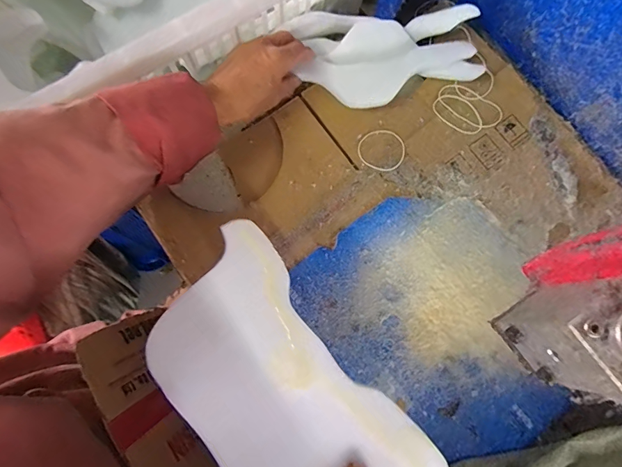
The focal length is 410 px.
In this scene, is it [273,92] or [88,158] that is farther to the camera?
[273,92]

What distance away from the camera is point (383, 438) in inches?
12.34

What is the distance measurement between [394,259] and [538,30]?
12.52 inches

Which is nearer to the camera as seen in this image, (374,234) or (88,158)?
(88,158)

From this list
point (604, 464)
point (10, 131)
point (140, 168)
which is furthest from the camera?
point (604, 464)

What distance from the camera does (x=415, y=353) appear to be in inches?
18.11

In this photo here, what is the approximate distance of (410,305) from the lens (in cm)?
46.8

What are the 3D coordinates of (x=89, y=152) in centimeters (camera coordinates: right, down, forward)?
(-17.8, -6.5, 31.9)

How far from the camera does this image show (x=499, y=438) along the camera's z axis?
44.6 cm

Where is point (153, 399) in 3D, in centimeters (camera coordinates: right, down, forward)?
(-16.4, 17.2, 42.6)

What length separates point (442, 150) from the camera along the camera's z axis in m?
0.51

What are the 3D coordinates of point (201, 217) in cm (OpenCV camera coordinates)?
(-12.8, -1.9, 47.3)

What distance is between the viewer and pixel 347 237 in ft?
1.58

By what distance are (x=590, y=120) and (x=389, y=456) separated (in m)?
0.45

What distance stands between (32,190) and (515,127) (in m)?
0.52

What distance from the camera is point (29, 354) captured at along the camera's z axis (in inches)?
18.73

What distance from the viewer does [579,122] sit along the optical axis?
50.8 centimetres

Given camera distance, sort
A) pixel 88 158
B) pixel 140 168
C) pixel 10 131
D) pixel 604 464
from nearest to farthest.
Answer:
pixel 10 131
pixel 88 158
pixel 140 168
pixel 604 464

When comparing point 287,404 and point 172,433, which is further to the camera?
point 172,433

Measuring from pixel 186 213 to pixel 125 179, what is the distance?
0.12 meters

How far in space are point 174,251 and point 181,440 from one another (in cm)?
19.9

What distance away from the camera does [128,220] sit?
901 millimetres

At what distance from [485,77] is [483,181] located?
138 mm
